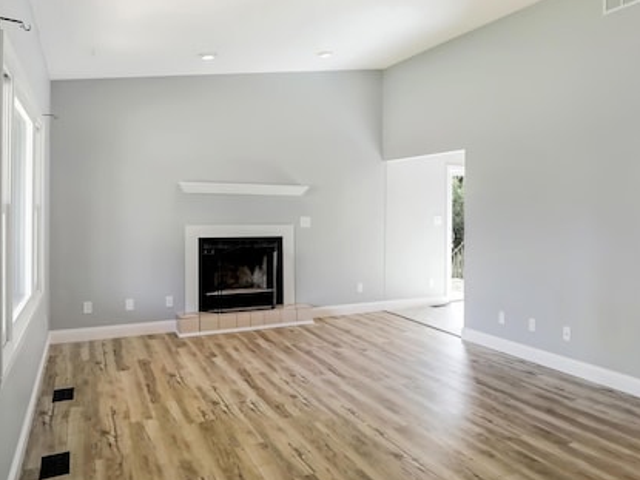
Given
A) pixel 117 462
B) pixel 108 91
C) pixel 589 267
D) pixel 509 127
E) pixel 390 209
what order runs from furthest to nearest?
pixel 390 209, pixel 108 91, pixel 509 127, pixel 589 267, pixel 117 462

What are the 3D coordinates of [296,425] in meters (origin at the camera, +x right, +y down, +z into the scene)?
(-0.14, 1.19, 3.72)

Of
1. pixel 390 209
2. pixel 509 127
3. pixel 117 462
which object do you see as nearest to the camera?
pixel 117 462

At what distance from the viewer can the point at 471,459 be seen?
10.2ft

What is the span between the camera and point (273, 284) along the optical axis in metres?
6.87

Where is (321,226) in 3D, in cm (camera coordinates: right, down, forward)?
(4, -18, 722)

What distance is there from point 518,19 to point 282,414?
398cm

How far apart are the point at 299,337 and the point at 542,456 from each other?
3.42m

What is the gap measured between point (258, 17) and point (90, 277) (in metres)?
3.37

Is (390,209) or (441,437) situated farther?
(390,209)

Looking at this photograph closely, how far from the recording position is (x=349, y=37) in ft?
17.7

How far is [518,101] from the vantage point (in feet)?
16.3

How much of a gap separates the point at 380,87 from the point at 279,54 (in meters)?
1.97

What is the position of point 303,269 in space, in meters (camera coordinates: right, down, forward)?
(-0.19, 0.36, 7.14)

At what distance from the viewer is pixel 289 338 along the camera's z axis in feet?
20.1

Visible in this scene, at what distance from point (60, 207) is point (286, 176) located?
8.05 feet

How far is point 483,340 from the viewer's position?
5.53 meters

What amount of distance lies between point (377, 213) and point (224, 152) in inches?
84.6

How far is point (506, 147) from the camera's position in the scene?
16.9 ft

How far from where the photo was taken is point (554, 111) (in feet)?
15.0

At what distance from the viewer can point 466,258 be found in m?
5.68

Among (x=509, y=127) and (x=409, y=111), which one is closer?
(x=509, y=127)

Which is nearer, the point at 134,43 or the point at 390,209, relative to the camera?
the point at 134,43
